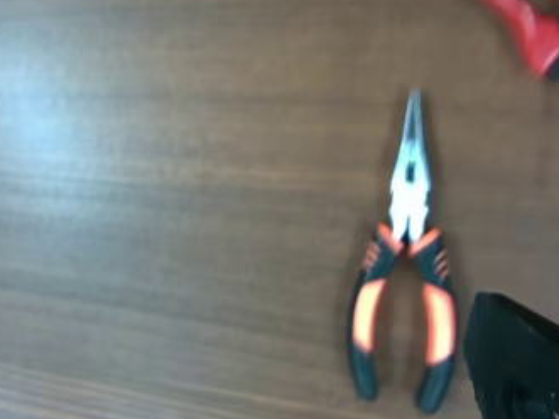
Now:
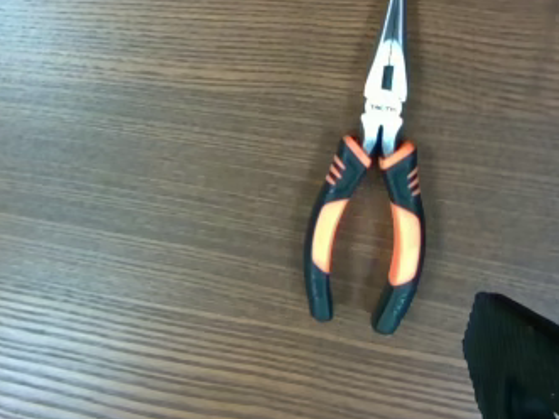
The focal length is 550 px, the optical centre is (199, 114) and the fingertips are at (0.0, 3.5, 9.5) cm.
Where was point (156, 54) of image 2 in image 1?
[211, 159]
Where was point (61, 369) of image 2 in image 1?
out of view
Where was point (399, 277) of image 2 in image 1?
[436, 354]
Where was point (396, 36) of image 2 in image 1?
[415, 136]
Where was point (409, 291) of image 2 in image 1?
[447, 369]
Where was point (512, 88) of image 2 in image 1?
[521, 182]
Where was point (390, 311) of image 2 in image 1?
[431, 389]
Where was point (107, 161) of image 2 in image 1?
[167, 252]
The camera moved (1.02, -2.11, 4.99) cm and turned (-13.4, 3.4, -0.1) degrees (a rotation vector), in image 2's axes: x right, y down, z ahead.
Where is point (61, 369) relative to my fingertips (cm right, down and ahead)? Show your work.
Match in image 1: out of view, so can't triangulate
Depth by eye ≈ 31.5 cm
Right of the camera = (x - centre x) * depth / focal length = (61 - 199) * 31.5 / 550 = -7.9 cm
Down from the camera = (y - centre y) * depth / focal length = (369 - 114) * 31.5 / 550 = 14.6 cm
From the fingertips = (right, down, depth) - fingertips = (-7.9, 14.6, 31.5) - (0.0, 3.5, 9.5) = (-7.9, 11.1, 22.0) cm
Would the fingertips close on that exact spot? no
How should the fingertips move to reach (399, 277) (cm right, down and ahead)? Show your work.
Match in image 1: (436, 354)
Lens distortion: small
Without the rotation = (436, 354) rotated by (13.4, -3.4, 0.1) degrees = (383, 210)
Parallax in y = 210 - 277 = -67 px
Pixels from centre = 210 - 114 = 96 px
Depth = (focal length * move down - pixels from centre * move ahead) / parallax = (550 * (-2.11) - 96 * 4.99) / (-67) = (-1160.5 - 479.04) / (-67) = -1639.54 / (-67) = 24.5 cm
Right of the camera = (x - centre x) * depth / focal length = (399 - 199) * 24.5 / 550 = 8.9 cm
Down from the camera = (y - centre y) * depth / focal length = (277 - 114) * 24.5 / 550 = 7.3 cm
From the fingertips = (right, down, depth) - fingertips = (8.9, 7.3, 24.5) - (0.0, 3.5, 9.5) = (8.9, 3.8, 15.0) cm
Would the fingertips close on that exact spot? no
